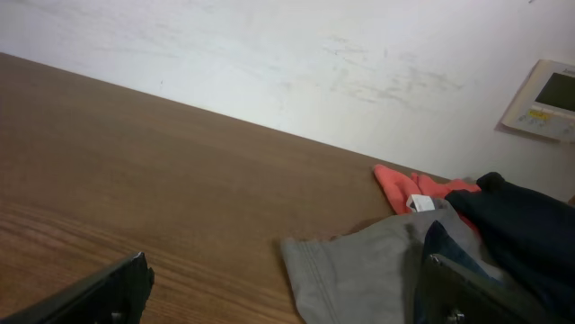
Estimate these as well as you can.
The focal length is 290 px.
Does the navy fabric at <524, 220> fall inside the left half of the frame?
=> no
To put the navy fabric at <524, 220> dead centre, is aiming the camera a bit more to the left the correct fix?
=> no
